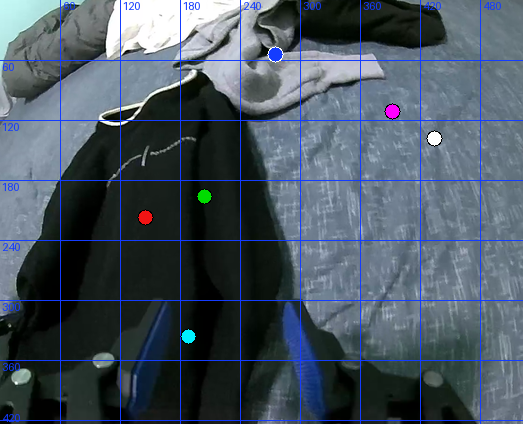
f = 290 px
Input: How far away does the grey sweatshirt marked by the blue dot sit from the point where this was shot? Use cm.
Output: 37.7
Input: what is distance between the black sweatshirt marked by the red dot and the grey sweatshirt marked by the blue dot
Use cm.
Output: 30.0
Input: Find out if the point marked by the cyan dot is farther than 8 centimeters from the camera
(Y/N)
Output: Y
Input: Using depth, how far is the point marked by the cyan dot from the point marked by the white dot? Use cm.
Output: 29.7
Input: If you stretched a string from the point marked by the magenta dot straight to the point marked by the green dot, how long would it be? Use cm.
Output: 22.5
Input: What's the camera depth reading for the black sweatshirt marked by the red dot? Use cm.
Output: 25.1
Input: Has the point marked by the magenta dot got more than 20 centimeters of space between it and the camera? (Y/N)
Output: Y
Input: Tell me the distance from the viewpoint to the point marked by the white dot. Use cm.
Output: 25.5
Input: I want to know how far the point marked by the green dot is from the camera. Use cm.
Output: 25.7
